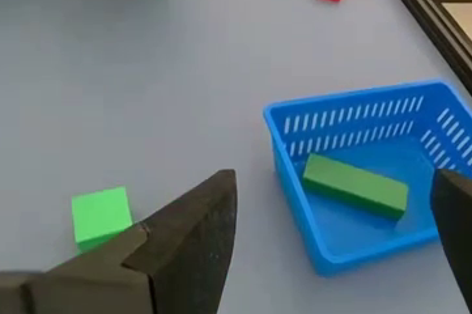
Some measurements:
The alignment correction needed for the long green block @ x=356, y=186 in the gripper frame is 33 mm to the right and 96 mm down.
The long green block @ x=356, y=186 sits 295 mm from the camera.
